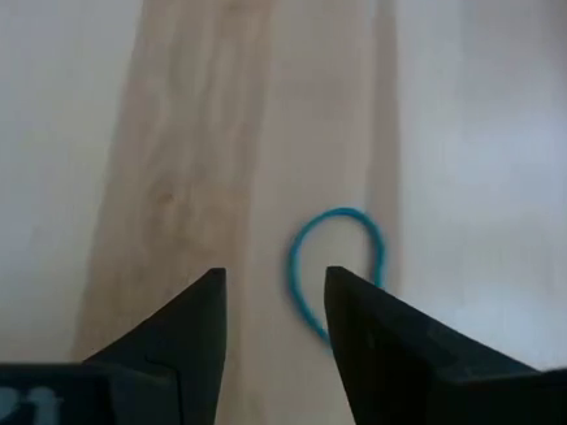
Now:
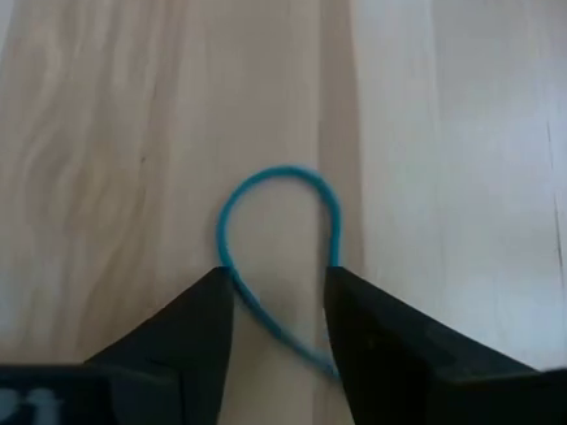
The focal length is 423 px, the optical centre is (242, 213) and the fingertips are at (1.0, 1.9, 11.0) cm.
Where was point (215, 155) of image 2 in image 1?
[288, 197]
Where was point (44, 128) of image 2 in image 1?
[155, 165]
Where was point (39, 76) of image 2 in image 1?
[151, 120]
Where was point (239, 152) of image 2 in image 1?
[307, 195]
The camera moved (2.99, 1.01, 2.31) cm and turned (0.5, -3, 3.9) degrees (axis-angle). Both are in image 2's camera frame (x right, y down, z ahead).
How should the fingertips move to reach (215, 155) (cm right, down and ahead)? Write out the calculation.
Match in image 1: (288, 197)
Lens distortion: small
With the camera's turn undone = (288, 197) rotated by (-0.5, 3, -3.9) degrees = (309, 197)
Disparity in x = 309 − 215 = 94 px
Pixels from centre = 309 − 242 = 67 px
Depth = (focal length × move right − pixels from centre × move ahead) / disparity = (423 × 2.99 − 67 × 2.31) / 94 = (1264.77 − 154.77) / 94 = 1110 / 94 = 11.8 cm
Right of the camera = (x − centre x) × depth / focal length = (215 − 242) × 11.8 / 423 = -0.8 cm
Down from the camera = (y − centre y) × depth / focal length = (155 − 213) × 11.8 / 423 = -1.6 cm
From the fingertips = (right, down, depth) − fingertips = (-0.8, -1.6, 11.8) − (1.0, 1.9, 11.0) = (-1.8, -3.5, 0.8) cm
Would closing now pinch that exact spot? no
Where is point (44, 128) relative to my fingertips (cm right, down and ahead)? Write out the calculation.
Match in image 1: (155, 165)
Lens distortion: small
With the camera's turn undone = (155, 165) rotated by (-0.5, 3, -3.9) degrees = (175, 174)
Disparity in x = 175 − 44 = 131 px
Pixels from centre = 175 − 242 = -67 px
Depth = (focal length × move right − pixels from centre × move ahead) / disparity = (423 × 2.99 − (-67) × 2.31) / 131 = (1264.77 − (-154.77)) / 131 = 1419.54 / 131 = 10.8 cm
Right of the camera = (x − centre x) × depth / focal length = (44 − 242) × 10.8 / 423 = -5.1 cm
Down from the camera = (y − centre y) × depth / focal length = (128 − 213) × 10.8 / 423 = -2.2 cm
From the fingertips = (right, down, depth) − fingertips = (-5.1, -2.2, 10.8) − (1.0, 1.9, 11.0) = (-6.1, -4.1, -0.2) cm
Would closing now pinch that exact spot? no
